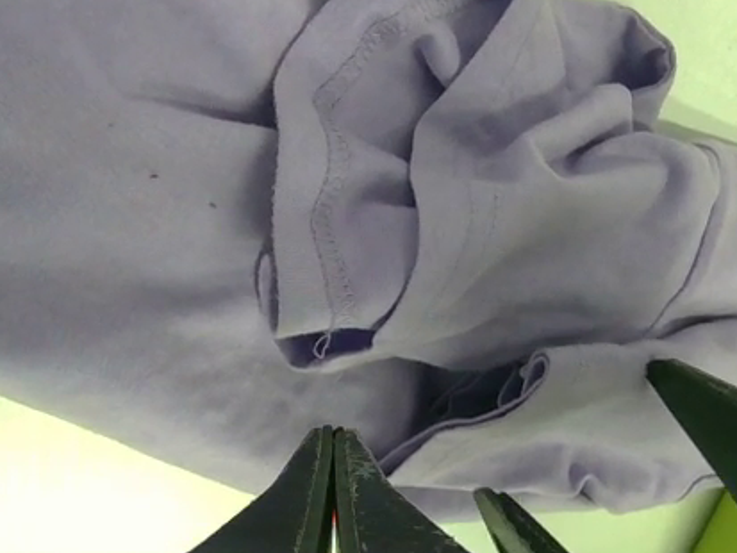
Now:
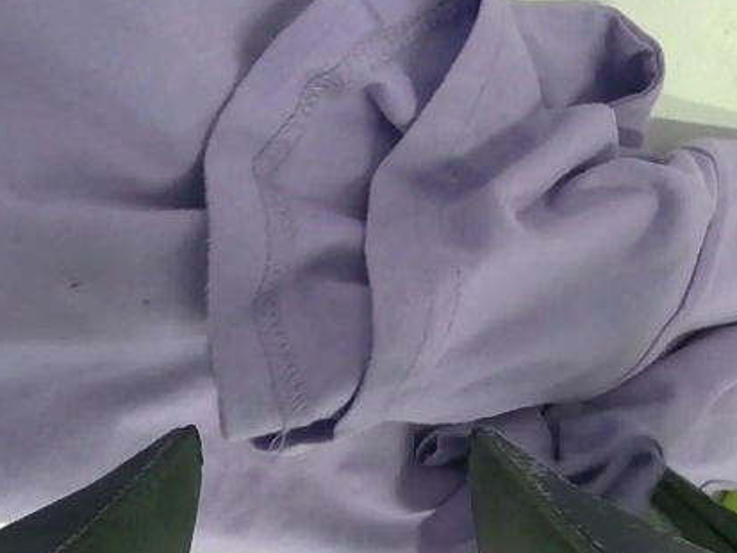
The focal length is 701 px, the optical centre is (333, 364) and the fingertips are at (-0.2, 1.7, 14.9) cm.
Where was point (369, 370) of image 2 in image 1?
[412, 279]
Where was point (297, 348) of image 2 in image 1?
[347, 256]
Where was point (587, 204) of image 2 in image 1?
[605, 167]
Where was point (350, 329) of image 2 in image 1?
[395, 245]
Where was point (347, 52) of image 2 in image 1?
[405, 3]
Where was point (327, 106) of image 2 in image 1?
[382, 54]
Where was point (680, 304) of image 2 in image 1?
[685, 281]
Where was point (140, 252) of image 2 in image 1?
[213, 156]
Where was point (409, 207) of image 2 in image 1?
[448, 156]
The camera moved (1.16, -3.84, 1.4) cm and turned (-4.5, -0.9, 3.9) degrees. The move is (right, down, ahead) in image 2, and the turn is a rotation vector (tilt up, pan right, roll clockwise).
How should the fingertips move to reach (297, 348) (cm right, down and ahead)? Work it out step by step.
Match in image 1: (347, 256)
Lens distortion: small
With the camera's turn undone = (347, 256) rotated by (4.5, 0.9, -3.9) degrees = (349, 198)
Shift in y = 198 − 348 = -150 px
Pixels from centre = 198 − 364 = -166 px
Depth = (focal length × move down − pixels from centre × move ahead) / shift = (701 × (-3.84) − (-166) × 1.4) / (-150) = (-2691.84 − (-232.4)) / (-150) = -2459.44 / (-150) = 16.4 cm
Right of the camera = (x − centre x) × depth / focal length = (297 − 333) × 16.4 / 701 = -0.8 cm
Down from the camera = (y − centre y) × depth / focal length = (348 − 364) × 16.4 / 701 = -0.4 cm
From the fingertips = (right, down, depth) − fingertips = (-0.8, -0.4, 16.4) − (-0.2, 1.7, 14.9) = (-0.6, -2.1, 1.5) cm
Between the fingers? no
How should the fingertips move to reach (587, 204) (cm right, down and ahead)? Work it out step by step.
Match in image 1: (605, 167)
Lens distortion: small
With the camera's turn undone = (605, 167) rotated by (4.5, 0.9, -3.9) degrees = (609, 85)
Shift in y = 85 − 204 = -119 px
Pixels from centre = 85 − 364 = -279 px
Depth = (focal length × move down − pixels from centre × move ahead) / shift = (701 × (-3.84) − (-279) × 1.4) / (-119) = (-2691.84 − (-390.6)) / (-119) = -2301.24 / (-119) = 19.3 cm
Right of the camera = (x − centre x) × depth / focal length = (587 − 333) × 19.3 / 701 = 7.0 cm
Down from the camera = (y − centre y) × depth / focal length = (204 − 364) × 19.3 / 701 = -4.4 cm
From the fingertips = (right, down, depth) − fingertips = (7.0, -4.4, 19.3) − (-0.2, 1.7, 14.9) = (7.2, -6.1, 4.4) cm
Between the fingers? no
